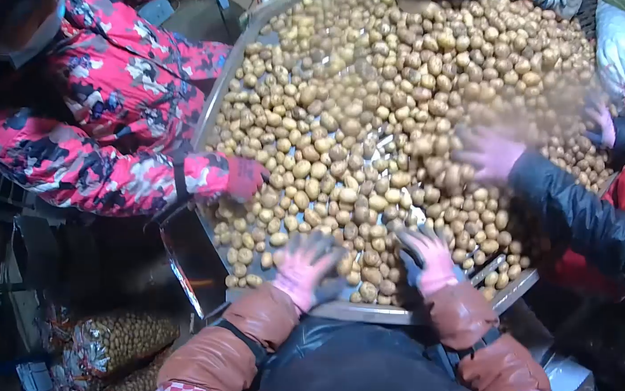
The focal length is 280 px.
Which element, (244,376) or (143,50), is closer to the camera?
(244,376)

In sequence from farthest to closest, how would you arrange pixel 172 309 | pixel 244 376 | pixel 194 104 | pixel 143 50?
pixel 172 309 → pixel 194 104 → pixel 143 50 → pixel 244 376

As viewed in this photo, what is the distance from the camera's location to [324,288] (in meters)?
0.517

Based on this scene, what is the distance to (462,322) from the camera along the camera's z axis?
1.126 feet

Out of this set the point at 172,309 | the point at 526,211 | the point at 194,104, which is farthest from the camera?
the point at 172,309

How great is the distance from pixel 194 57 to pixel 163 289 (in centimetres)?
139.3

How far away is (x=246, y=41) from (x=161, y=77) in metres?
0.299

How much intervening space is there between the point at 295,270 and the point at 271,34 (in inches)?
26.48

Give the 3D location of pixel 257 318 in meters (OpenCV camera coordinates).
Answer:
(-0.098, 0.201, 0.420)

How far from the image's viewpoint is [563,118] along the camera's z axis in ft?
1.422

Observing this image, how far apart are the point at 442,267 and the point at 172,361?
1.510ft

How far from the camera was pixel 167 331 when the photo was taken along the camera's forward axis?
127.1cm

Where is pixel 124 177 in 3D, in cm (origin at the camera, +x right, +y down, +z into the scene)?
(-31.8, -3.7, 38.1)

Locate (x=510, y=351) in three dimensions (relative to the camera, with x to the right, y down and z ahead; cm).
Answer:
(28.9, 23.2, 28.0)

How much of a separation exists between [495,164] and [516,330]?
0.756 meters

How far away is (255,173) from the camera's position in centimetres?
55.7

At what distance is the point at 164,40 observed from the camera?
53.3 centimetres

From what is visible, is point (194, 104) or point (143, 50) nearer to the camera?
point (143, 50)

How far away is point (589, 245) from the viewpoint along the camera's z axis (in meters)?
0.294

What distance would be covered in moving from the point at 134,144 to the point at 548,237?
956mm

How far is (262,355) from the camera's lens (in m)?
0.401

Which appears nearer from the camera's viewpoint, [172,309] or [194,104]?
[194,104]

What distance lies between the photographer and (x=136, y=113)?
1.561 feet
